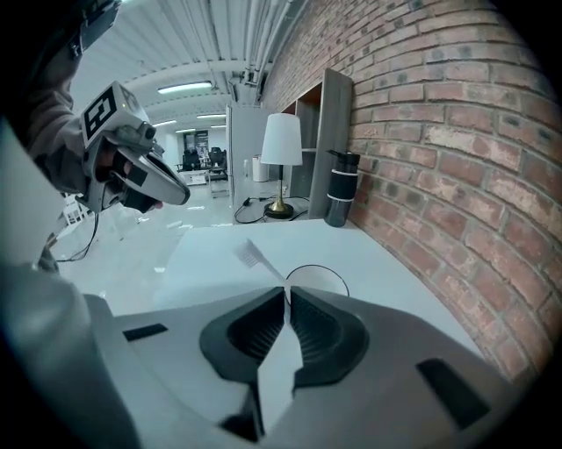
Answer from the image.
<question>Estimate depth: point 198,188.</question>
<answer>The camera's distance to point 198,188 comes out to 341.9 cm.</answer>
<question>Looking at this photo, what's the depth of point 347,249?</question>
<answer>From where the picture was taken, point 347,249 is about 35.7 cm away.</answer>
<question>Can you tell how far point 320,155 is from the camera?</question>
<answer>The camera sees point 320,155 at a depth of 45.6 cm.</answer>
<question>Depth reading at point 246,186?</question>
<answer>The estimated depth of point 246,186 from the camera is 93.8 cm.</answer>
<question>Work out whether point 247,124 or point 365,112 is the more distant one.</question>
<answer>Of point 247,124 and point 365,112, the one sitting further away is point 247,124.</answer>
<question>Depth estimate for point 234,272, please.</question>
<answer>From where the picture was taken, point 234,272 is about 27.1 cm away.</answer>
